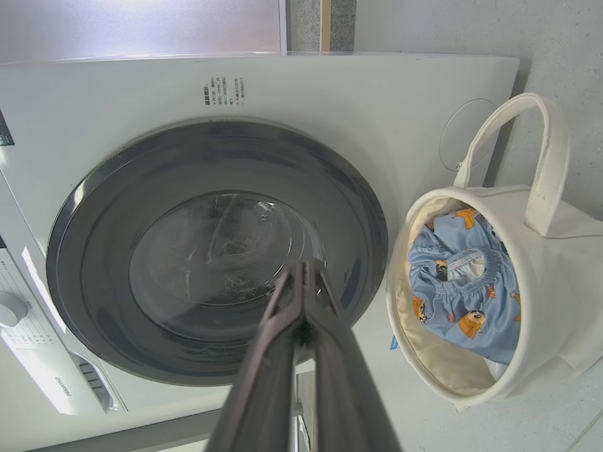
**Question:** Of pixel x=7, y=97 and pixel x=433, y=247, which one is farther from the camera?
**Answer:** pixel x=433, y=247

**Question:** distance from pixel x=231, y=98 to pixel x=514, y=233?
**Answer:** 34.6 cm

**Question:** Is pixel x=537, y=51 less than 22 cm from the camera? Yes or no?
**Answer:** no

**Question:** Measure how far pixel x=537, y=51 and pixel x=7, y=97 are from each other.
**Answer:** 69.6 cm

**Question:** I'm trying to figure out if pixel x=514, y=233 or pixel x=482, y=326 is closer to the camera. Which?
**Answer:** pixel x=514, y=233

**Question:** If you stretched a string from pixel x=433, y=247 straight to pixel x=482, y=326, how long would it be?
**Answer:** 11.9 cm

